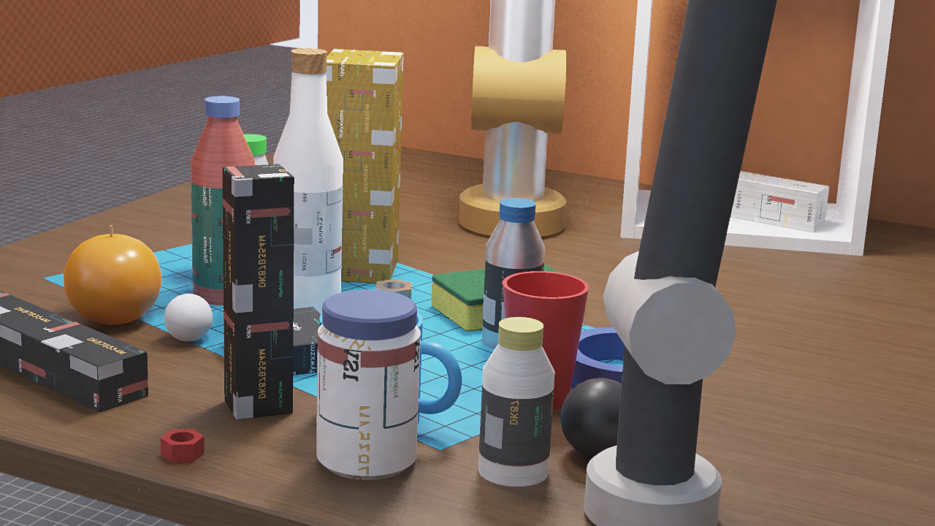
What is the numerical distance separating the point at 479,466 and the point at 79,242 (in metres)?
0.636

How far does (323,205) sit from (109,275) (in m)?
0.188

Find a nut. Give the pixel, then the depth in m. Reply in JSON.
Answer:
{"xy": [182, 446], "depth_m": 1.028}

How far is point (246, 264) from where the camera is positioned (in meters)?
1.071

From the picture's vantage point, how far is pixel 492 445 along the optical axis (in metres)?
1.014

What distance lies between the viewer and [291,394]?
111.5 cm

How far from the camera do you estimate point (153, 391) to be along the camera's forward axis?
3.768ft

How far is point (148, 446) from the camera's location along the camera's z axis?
1.056 metres

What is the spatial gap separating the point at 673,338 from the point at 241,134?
0.548 meters

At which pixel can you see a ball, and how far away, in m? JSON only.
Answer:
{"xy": [592, 416], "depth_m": 1.036}

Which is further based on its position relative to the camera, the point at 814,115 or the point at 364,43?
the point at 364,43

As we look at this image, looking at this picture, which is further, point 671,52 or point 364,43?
point 364,43

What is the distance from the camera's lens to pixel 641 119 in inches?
61.41

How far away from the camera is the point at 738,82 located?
2.868 feet

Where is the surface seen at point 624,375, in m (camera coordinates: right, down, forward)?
(0.099, 0.071, 0.947)

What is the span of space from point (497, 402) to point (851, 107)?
80.5 cm

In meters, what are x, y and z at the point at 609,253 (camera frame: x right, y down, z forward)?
(0.146, -0.010, 1.544)

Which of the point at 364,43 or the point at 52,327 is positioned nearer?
the point at 52,327

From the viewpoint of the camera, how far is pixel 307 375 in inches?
46.89
